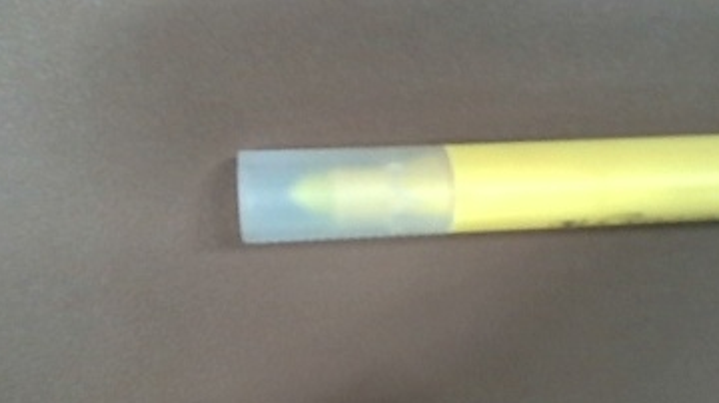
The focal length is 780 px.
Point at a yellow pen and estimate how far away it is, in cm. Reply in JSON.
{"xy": [544, 184], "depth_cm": 13.0}
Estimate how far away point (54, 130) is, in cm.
12.8
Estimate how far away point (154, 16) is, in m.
0.125
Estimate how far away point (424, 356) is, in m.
0.146
